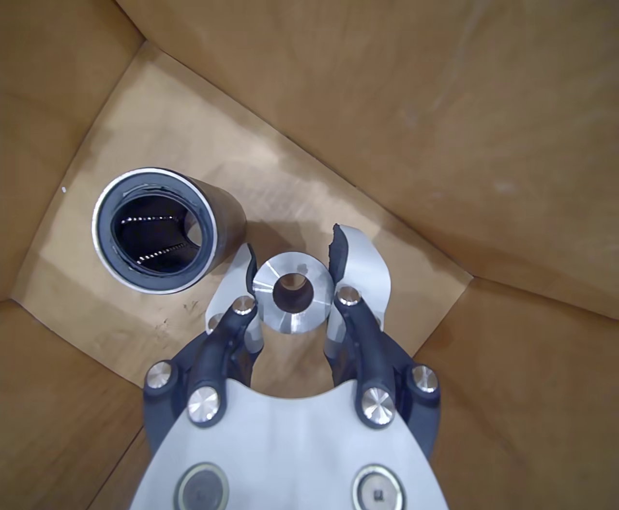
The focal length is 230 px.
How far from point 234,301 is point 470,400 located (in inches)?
5.74

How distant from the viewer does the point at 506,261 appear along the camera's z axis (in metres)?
0.115

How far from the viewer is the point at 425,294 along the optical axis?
6.89 inches

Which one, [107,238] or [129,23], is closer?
[107,238]

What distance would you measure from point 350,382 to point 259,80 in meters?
0.126

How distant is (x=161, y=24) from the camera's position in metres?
0.099

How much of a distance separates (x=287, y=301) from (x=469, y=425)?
0.125 m

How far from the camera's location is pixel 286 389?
178mm

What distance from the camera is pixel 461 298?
17.5 centimetres

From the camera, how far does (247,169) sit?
150 mm

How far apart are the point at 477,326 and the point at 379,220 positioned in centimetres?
9.7

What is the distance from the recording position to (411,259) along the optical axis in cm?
16.9

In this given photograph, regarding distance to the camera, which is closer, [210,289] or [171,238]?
[171,238]

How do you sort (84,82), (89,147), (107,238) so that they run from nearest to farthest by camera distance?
(107,238) → (84,82) → (89,147)

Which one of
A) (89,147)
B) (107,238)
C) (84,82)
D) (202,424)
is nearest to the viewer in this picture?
(202,424)

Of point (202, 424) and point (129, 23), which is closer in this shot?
point (202, 424)

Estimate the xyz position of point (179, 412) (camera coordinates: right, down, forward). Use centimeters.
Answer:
(-3.7, 4.5, 6.4)

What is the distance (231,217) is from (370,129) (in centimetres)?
7.5

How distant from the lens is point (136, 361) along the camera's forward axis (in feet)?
0.538

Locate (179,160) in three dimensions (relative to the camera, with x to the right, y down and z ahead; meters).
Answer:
(-0.088, -0.063, 0.146)

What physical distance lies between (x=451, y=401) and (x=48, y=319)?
0.286 meters

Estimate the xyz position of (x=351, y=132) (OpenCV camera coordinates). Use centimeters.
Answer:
(1.7, -5.2, 9.5)

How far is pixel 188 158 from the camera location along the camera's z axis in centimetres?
14.6
